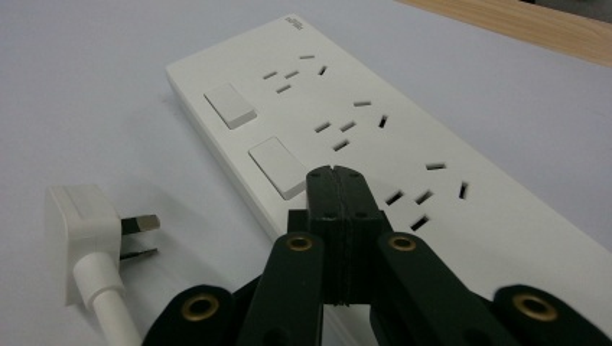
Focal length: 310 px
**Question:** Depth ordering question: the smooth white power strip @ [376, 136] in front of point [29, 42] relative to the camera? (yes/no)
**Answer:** Yes.

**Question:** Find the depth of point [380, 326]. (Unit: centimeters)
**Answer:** Roughly 7.1 cm.

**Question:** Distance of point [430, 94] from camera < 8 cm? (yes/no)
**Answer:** No.

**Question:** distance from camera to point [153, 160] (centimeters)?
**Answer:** Roughly 16.1 cm.

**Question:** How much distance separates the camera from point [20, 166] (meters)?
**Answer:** Roughly 0.162 m.

